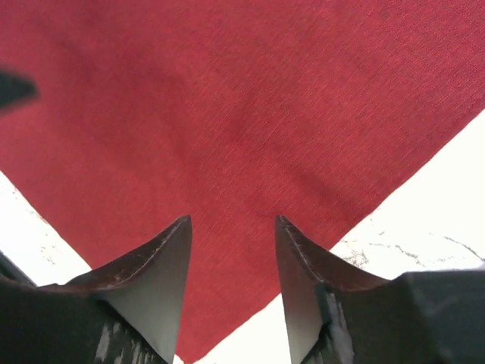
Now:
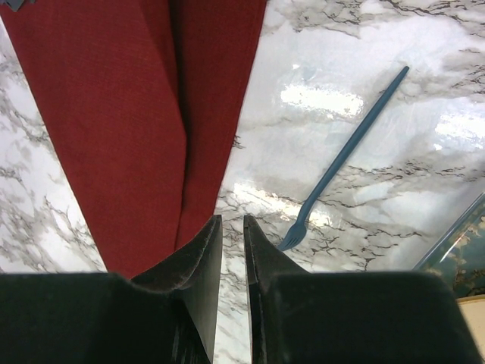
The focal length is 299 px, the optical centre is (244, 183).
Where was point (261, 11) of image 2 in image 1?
out of view
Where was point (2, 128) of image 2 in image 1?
out of view
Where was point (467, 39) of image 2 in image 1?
out of view
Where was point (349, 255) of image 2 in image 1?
out of view
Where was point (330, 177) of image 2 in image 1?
out of view
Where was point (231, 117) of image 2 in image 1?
[442, 119]
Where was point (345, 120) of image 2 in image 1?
out of view
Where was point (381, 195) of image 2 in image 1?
out of view
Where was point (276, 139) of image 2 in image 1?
out of view
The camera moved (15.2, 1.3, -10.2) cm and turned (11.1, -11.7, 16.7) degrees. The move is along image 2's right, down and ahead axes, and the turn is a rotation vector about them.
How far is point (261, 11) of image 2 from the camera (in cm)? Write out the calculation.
Same point in image 1: out of view, so can't triangulate
Depth ≈ 22.9 cm
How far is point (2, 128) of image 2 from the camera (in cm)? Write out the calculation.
Same point in image 1: out of view, so can't triangulate
Depth ≈ 45.3 cm
